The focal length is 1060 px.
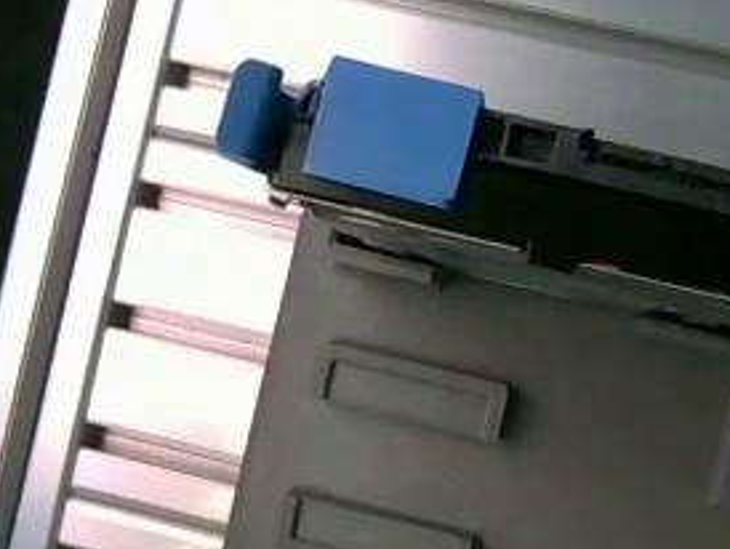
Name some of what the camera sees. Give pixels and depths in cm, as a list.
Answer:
- disk (571,187): 17.2 cm

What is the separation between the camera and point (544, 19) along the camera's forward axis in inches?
12.89

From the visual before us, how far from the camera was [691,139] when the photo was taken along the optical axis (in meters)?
0.318

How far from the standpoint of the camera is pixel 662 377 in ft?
1.020

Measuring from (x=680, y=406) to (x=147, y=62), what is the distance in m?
0.198

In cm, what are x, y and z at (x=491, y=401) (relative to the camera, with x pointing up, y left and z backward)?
(-3.7, -3.8, -30.9)

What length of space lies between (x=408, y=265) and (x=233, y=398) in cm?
8.1

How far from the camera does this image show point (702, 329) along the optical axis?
0.982 ft

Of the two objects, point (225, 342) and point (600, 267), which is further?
point (225, 342)

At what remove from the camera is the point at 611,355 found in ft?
1.025

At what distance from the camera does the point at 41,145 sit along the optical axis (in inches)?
13.70

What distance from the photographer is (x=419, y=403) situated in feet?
1.033

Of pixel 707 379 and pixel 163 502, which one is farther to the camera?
pixel 163 502

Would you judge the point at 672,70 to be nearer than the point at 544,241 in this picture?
No

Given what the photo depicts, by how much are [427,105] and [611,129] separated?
165 millimetres

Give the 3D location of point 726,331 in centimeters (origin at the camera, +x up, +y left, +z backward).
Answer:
(-1.7, -10.6, -30.0)

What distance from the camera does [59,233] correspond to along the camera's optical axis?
0.348m

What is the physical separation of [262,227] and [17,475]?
11.4 cm
